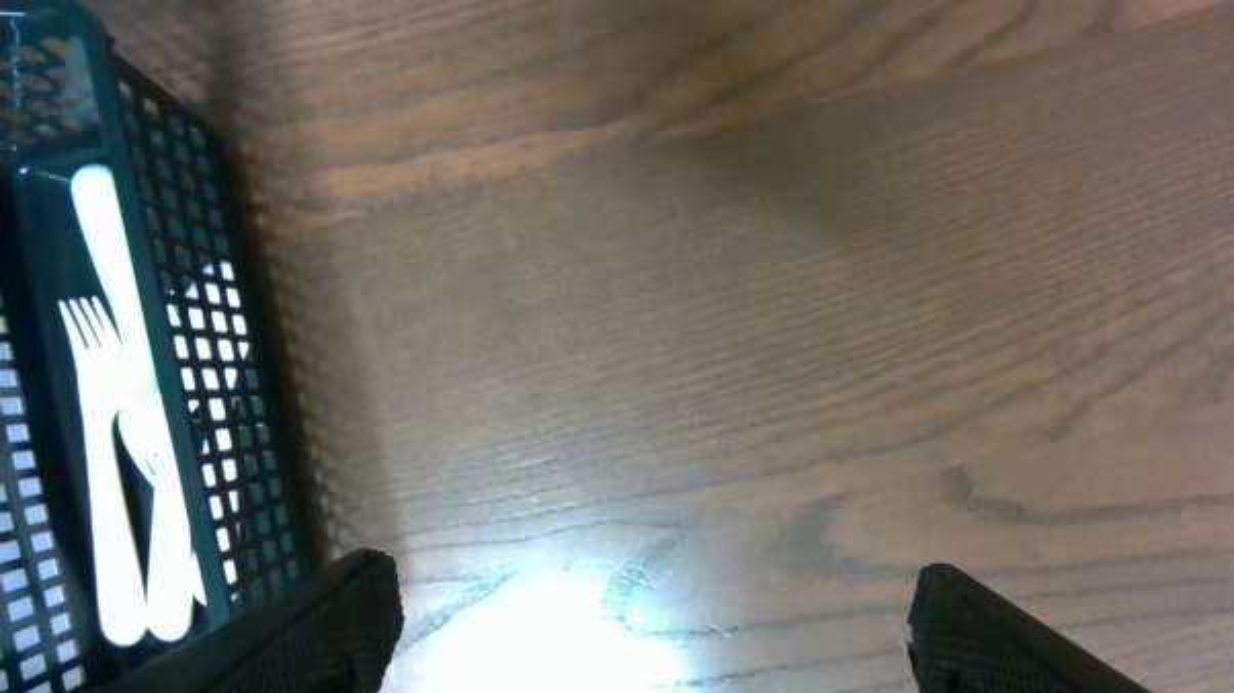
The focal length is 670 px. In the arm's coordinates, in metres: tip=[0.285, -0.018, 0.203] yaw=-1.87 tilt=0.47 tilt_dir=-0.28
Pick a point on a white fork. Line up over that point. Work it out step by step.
White fork: at (93, 337)
Where the gripper would land: (656, 461)
Offset right in the picture ≈ -0.257 m
Offset up in the picture ≈ 0.055 m
Picture right, in the arm's axes = (cos(yaw), sin(yaw)) = (cos(-1.87), sin(-1.87)) = (-0.295, -0.956)
Picture up, in the arm's axes = (-sin(yaw), cos(yaw)) = (0.956, -0.295)
Move = offset right · picture right + offset up · picture up = -0.257 · (-0.295, -0.956) + 0.055 · (0.956, -0.295) = (0.128, 0.229) m
Goal = tip + move = (0.285, -0.018) + (0.128, 0.229) = (0.413, 0.211) m
Distance to move = √(0.128² + 0.229²) = 0.262 m
Lined up before moving (within 0.02 m)? 0.262 ≥ 0.02, so no
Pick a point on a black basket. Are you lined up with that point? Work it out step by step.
Black basket: at (234, 482)
Where the gripper would land: (656, 461)
Offset right in the picture ≈ -0.164 m
Offset up in the picture ≈ -0.005 m
Picture right, in the arm's axes = (cos(yaw), sin(yaw)) = (cos(-1.87), sin(-1.87)) = (-0.295, -0.956)
Picture up, in the arm's axes = (-sin(yaw), cos(yaw)) = (0.956, -0.295)
Move = offset right · picture right + offset up · picture up = -0.164 · (-0.295, -0.956) + (-0.005) · (0.956, -0.295) = (0.044, 0.158) m
Goal = tip + move = (0.285, -0.018) + (0.044, 0.158) = (0.329, 0.140) m
Distance to move = √(0.044² + 0.158²) = 0.164 m
Lined up (within 0.02 m)? 0.164 ≥ 0.02, so no
